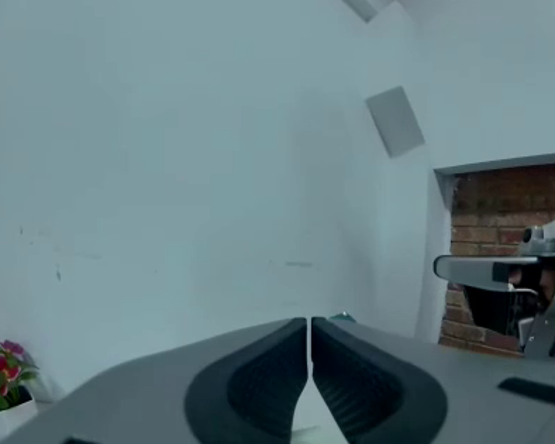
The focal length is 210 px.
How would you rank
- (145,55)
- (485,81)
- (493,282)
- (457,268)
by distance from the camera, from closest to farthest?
1. (493,282)
2. (457,268)
3. (145,55)
4. (485,81)

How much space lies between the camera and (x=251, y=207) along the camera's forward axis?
0.447m

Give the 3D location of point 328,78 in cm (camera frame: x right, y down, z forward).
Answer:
(15.0, -44.9, 56.8)

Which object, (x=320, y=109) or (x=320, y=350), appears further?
(x=320, y=109)

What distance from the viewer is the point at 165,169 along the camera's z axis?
362 millimetres

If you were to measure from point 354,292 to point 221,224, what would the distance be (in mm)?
448

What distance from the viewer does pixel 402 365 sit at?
0.058 m

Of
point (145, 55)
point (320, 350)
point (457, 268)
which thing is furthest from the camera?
point (145, 55)

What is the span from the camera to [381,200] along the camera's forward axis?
0.687m

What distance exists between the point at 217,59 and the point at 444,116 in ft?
2.432

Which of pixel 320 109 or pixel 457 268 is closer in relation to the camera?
pixel 457 268

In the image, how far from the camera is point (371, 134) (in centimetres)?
66.6

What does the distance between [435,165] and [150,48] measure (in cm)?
86.2

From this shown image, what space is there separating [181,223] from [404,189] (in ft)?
2.247

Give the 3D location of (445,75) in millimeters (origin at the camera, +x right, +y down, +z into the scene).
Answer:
(618, -558, 549)

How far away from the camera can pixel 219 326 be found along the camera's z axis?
0.404m

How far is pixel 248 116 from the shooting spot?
44.1cm

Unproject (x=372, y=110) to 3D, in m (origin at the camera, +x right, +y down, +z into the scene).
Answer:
(0.333, -0.402, 0.657)

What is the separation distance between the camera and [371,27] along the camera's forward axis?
2.194ft

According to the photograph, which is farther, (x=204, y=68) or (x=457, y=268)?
(x=204, y=68)

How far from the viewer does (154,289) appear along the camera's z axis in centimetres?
34.9

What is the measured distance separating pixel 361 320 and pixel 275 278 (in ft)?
1.219

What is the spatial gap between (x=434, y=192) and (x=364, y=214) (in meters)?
0.280
